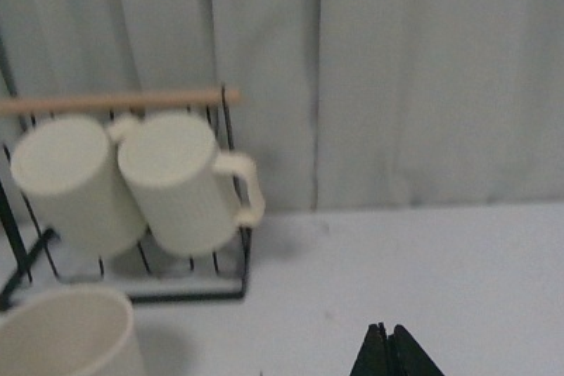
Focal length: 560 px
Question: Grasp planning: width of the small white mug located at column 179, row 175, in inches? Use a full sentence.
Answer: Edge to edge, the small white mug located at column 179, row 175 spans 3.2 inches.

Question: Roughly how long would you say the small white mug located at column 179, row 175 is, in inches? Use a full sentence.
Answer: In real life, the small white mug located at column 179, row 175 is about 4.7 inches long.

